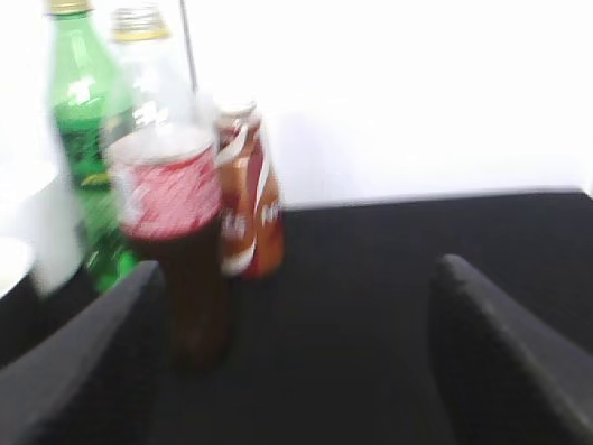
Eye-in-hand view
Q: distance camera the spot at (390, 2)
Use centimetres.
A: 52.7 centimetres.
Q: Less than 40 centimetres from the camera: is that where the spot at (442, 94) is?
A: No.
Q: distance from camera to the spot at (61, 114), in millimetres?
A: 407 millimetres.
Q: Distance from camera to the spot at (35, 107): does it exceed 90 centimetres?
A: No.
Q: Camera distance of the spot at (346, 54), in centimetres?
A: 55.4 centimetres.
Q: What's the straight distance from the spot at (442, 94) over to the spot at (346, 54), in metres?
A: 0.112 metres.
